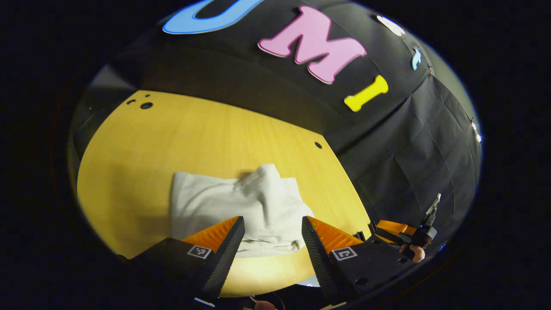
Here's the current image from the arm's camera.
checking depth order, the spot at (242, 161) or the spot at (205, 194) nearer the camera?
spot at (205, 194)
Please report the distance between the lens and the spot at (357, 230). [centimetres] Just the number.
40.0
hey which is further back, the spot at (228, 193) or the spot at (338, 141)
spot at (338, 141)
the depth at the spot at (265, 258)? [centimetres] Just the number.
20.8
